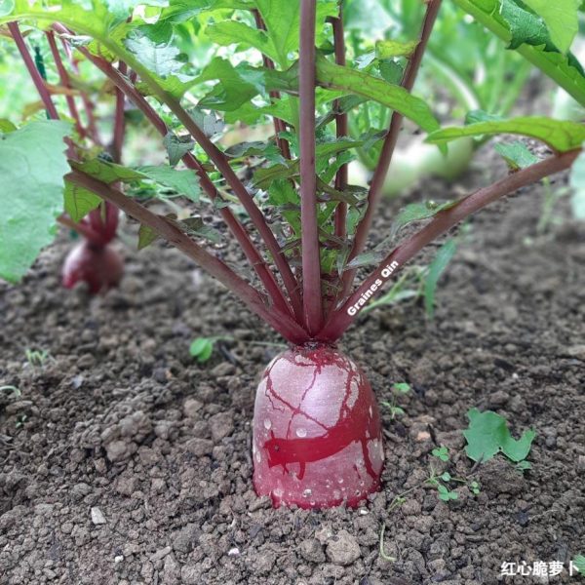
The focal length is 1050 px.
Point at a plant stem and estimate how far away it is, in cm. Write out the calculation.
Location: (220, 167)
Endpoints: (77, 23), (299, 322)
Apparent size = √((299 − 77)² + (322 − 23)²) = 372 px
Physical size ≈ 20.0 cm
Depth = focal length × physical size ÷ apparent size = 1050 × 20.0 ÷ 372 = 56.5 cm
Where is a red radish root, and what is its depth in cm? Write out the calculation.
Location: (315, 431)
Endpoints: (309, 347), (323, 507)
Apparent size = √((323 − 309)² + (507 − 347)²) = 161 px
Physical size ≈ 9.0 cm
Depth = focal length × physical size ÷ apparent size = 1050 × 9.0 ÷ 161 = 58.7 cm
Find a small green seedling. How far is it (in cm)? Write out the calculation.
Location: (495, 439)
Endpoints: (468, 427), (528, 452)
Apparent size = √((528 − 468)² + (452 − 427)²) = 65 px
Physical size ≈ 3.9 cm
Depth = focal length × physical size ÷ apparent size = 1050 × 3.9 ÷ 65 = 63.0 cm
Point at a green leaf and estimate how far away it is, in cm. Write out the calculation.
Location: (376, 92)
Endpoints: (317, 65), (438, 122)
Apparent size = √((438 − 317)² + (122 − 65)²) = 134 px
Physical size ≈ 6.6 cm
Depth = focal length × physical size ÷ apparent size = 1050 × 6.6 ÷ 134 = 51.7 cm
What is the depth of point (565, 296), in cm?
86.1
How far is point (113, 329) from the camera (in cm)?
79.9
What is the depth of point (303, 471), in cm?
58.6
